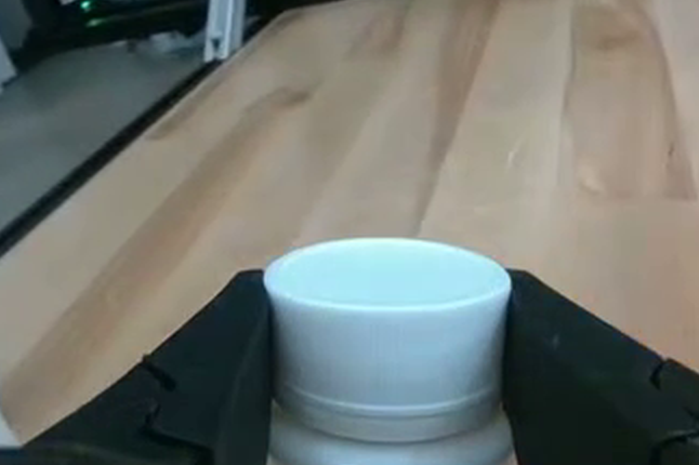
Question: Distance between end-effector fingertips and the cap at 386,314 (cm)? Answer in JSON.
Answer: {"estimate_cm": 2.1}

